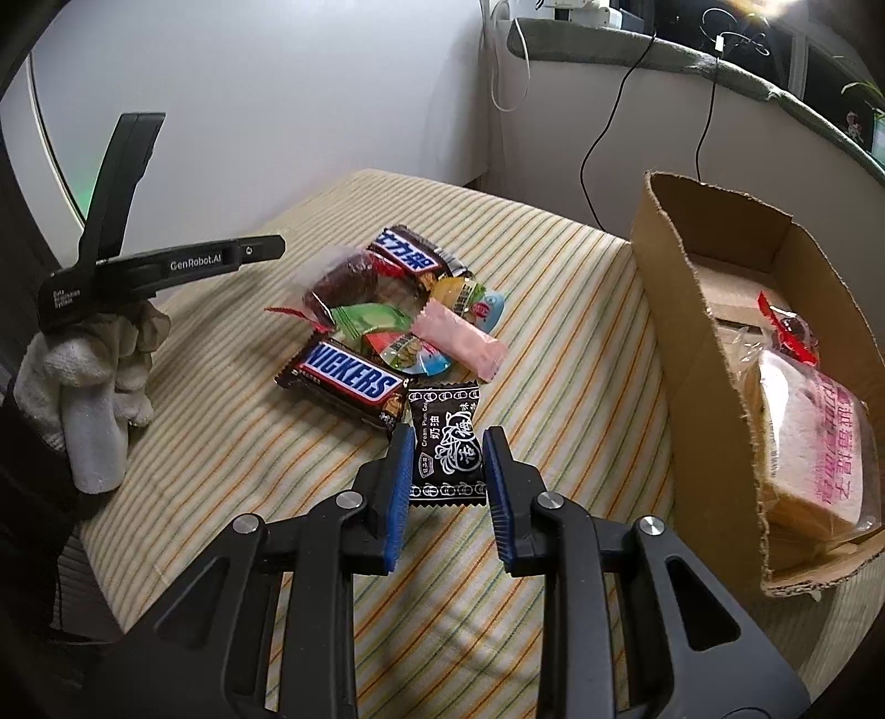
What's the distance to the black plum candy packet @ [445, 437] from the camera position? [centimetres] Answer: 12 centimetres.
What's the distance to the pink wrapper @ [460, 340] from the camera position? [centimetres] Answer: 17 centimetres.
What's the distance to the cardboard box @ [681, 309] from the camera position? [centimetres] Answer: 13 centimetres.
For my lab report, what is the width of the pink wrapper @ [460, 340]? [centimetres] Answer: 2 centimetres.
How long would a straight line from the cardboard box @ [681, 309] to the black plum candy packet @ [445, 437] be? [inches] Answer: 5 inches.
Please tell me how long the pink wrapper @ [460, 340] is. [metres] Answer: 0.05 metres.
